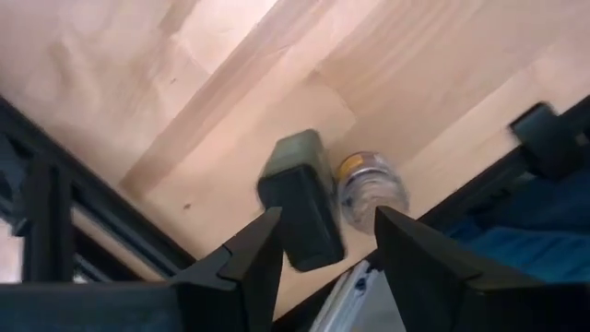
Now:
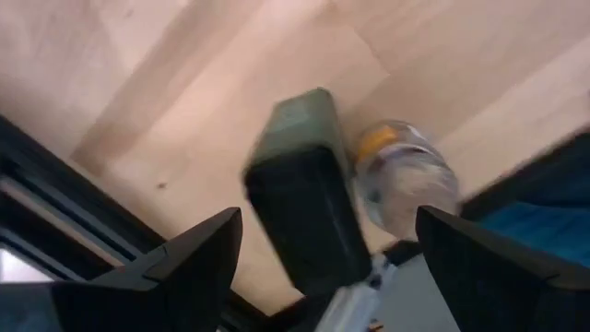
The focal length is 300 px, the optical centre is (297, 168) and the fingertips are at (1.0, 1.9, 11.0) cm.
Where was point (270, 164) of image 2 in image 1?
[273, 179]
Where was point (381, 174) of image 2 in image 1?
[352, 187]
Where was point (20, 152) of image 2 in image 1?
[84, 179]
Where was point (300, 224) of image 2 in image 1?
[295, 218]
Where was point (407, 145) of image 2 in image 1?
[372, 168]
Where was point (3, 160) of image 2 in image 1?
[72, 186]
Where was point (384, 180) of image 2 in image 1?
[354, 191]
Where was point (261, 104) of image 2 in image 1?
[266, 142]
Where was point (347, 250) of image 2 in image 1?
[326, 235]
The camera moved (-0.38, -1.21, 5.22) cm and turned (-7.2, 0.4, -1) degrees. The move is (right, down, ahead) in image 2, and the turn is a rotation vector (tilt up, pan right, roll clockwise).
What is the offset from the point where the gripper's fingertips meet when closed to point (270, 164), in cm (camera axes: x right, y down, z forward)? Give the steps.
Match in image 1: (273, 179)
Lens distortion: small
With the camera's turn undone = (273, 179) rotated by (7.2, -0.4, 1) degrees = (271, 141)
Disparity in y = 141 - 164 = -23 px
Pixels from centre = 141 - 168 = -27 px
Depth = (focal length * move down - pixels from centre * move ahead) / disparity = (300 * (-1.21) - (-27) * 5.22) / (-23) = (-363 - (-140.94)) / (-23) = -222.06 / (-23) = 9.7 cm
Right of the camera = (x - centre x) * depth / focal length = (270 - 297) * 9.7 / 300 = -0.9 cm
Down from the camera = (y - centre y) * depth / focal length = (164 - 168) * 9.7 / 300 = -0.1 cm
From the fingertips = (right, down, depth) - fingertips = (-0.9, -0.1, 9.7) - (1.0, 1.9, 11.0) = (-1.9, -2.0, -1.3) cm
Between the fingers? no
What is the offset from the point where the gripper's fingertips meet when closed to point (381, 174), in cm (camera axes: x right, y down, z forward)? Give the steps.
Match in image 1: (352, 187)
Lens distortion: small
With the camera's turn undone = (352, 187) rotated by (7.2, -0.4, 1) degrees = (350, 150)
Disparity in x = 350 - 381 = -31 px
Pixels from centre = 350 - 297 = 53 px
Depth = (focal length * move right - pixels from centre * move ahead) / disparity = (300 * (-0.38) - 53 * 5.22) / (-31) = (-114 - 276.66) / (-31) = -390.66 / (-31) = 12.6 cm
Right of the camera = (x - centre x) * depth / focal length = (381 - 297) * 12.6 / 300 = 3.5 cm
Down from the camera = (y - centre y) * depth / focal length = (174 - 168) * 12.6 / 300 = 0.3 cm
From the fingertips = (right, down, depth) - fingertips = (3.5, 0.3, 12.6) - (1.0, 1.9, 11.0) = (2.5, -1.6, 1.6) cm
Between the fingers? no
